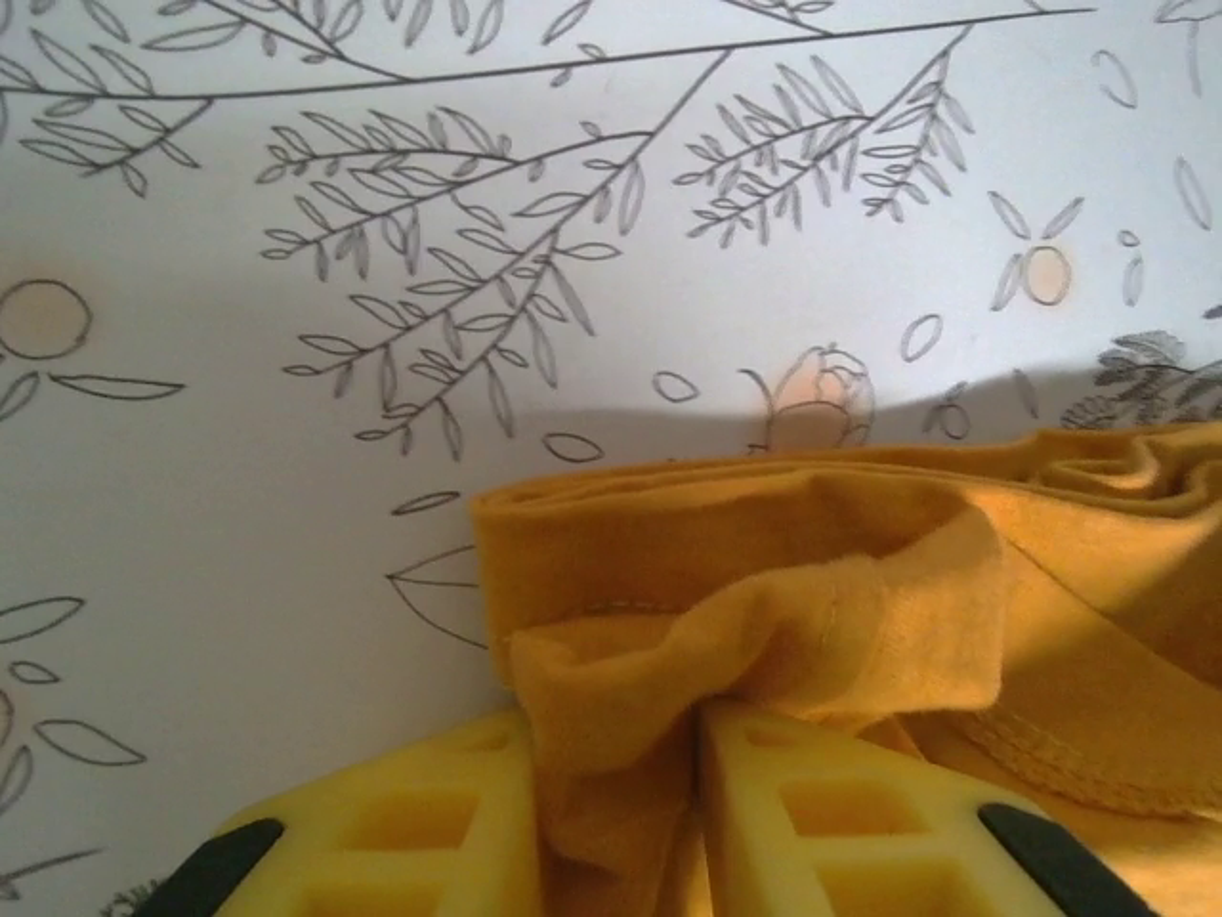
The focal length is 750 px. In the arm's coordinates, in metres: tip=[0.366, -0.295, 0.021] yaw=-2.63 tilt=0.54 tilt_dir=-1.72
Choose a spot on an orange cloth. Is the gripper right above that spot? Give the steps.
Orange cloth: at (783, 554)
Where the gripper would land: (631, 732)
Error right in the image ≈ 0.018 m
Error up in the image ≈ 0.022 m
Image right, in the arm's axes = (cos(yaw), sin(yaw)) = (cos(-2.63), sin(-2.63)) = (-0.872, -0.490)
Image up, in the arm's axes = (-sin(yaw), cos(yaw)) = (0.490, -0.872)
Move = error right × image right + error up × image up = 0.018 × (-0.872, -0.490) + 0.022 × (0.490, -0.872) = (-0.005, -0.028) m
Goal = tip + move = (0.366, -0.295) + (-0.005, -0.028) = (0.361, -0.323) m
Length of the move = √((-0.005)² + (-0.028)²) = 0.028 m
Lined up (within 0.02 m)? 0.028 ≥ 0.02, so no
